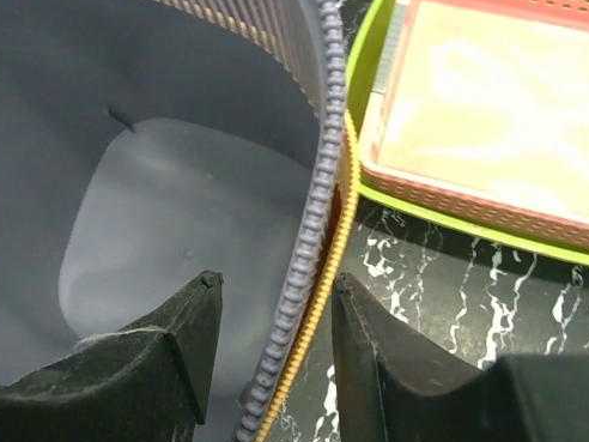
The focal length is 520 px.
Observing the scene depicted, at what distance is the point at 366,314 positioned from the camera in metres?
0.107

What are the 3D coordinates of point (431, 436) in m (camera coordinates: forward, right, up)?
(0.048, 0.013, -0.020)

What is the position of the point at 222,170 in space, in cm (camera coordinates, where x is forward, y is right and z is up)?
(39.9, -5.5, 3.8)

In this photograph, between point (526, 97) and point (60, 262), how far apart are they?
442 mm

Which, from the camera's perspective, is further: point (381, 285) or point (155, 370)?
point (381, 285)

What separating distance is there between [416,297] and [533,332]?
117 millimetres

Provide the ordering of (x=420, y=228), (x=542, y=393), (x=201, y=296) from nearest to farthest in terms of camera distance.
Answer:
1. (x=542, y=393)
2. (x=201, y=296)
3. (x=420, y=228)

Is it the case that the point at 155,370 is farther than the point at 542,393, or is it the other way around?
the point at 155,370

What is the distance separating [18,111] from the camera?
321mm

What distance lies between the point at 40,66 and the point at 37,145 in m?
0.057

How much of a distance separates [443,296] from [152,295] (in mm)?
288

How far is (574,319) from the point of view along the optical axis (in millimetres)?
503

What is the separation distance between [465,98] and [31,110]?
0.383 m

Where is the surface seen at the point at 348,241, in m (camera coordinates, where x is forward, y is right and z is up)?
(0.558, 0.059, -0.022)

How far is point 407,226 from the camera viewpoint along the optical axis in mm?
544

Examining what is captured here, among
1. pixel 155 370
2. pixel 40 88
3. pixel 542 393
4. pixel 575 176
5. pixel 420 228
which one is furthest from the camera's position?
pixel 420 228

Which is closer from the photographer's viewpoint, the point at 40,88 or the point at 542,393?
the point at 542,393

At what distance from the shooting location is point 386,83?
443 millimetres

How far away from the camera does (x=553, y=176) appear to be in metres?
0.491

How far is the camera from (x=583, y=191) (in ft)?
1.594

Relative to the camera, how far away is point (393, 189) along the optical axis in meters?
0.457

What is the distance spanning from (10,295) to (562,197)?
1.550 feet

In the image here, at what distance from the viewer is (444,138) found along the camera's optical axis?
0.510 m
